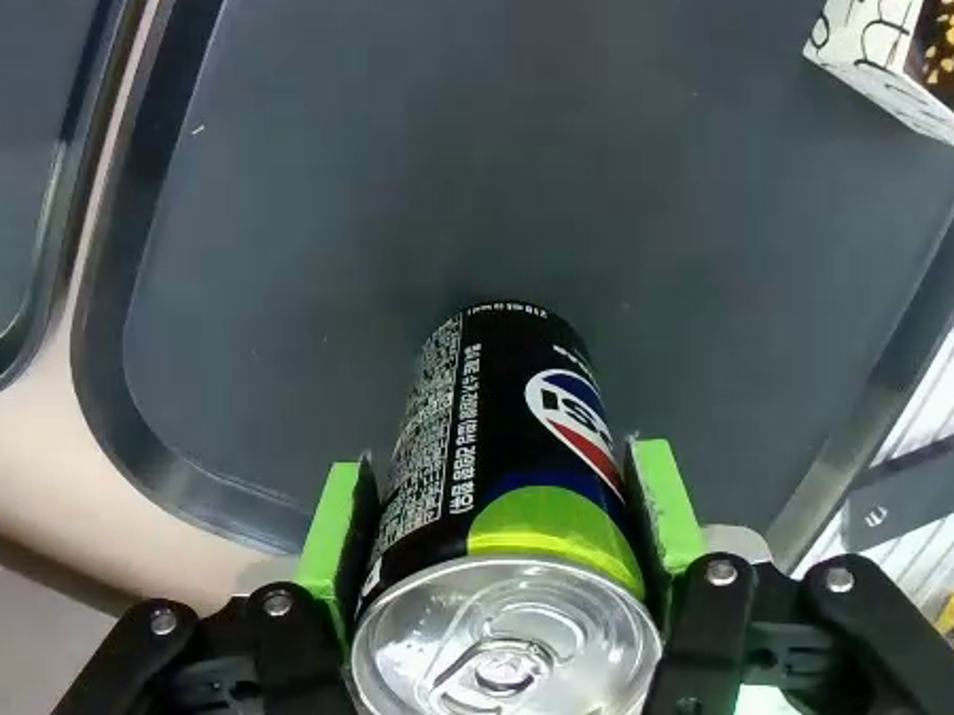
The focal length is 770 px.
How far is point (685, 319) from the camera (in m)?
0.233
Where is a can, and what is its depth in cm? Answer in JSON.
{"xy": [507, 629], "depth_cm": 10.3}
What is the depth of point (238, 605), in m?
0.102
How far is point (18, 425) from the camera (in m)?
0.239
